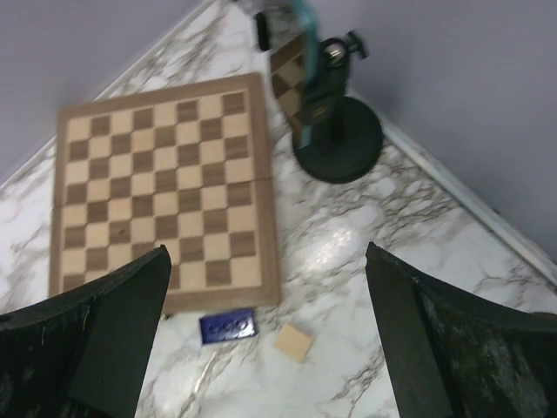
From where the picture was taken, the chessboard @ (165,167) is about 16.8 inches away.
With the gripper as reference, the phone sits to the right.
The image puts the phone at a depth of 8.3 inches.
From the hand's current position, the chessboard @ (165,167) is to the left.
